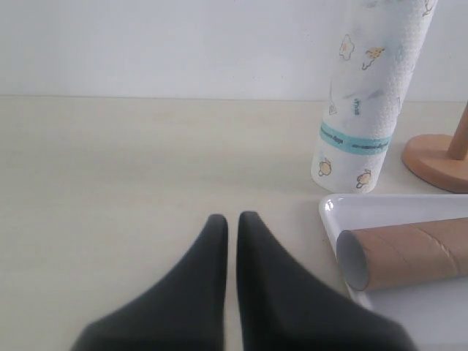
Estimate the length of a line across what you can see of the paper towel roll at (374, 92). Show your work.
Physical span ≈ 7.8 cm
Endpoints: (331, 78), (402, 102)
Span in pixels = sqrt((402 - 331)^2 + (102 - 78)^2) = 75 px
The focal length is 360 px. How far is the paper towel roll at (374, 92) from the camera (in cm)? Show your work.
Depth = focal length * physical span / span in pixels = 360 * 7.8 / 75 = 37.4 cm
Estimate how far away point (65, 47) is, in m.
0.612
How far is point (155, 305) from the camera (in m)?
0.065
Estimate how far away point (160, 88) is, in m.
0.659
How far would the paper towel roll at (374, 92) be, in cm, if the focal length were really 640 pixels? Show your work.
Depth = focal length * physical span / span in pixels = 640 * 7.8 / 75 = 66.6 cm
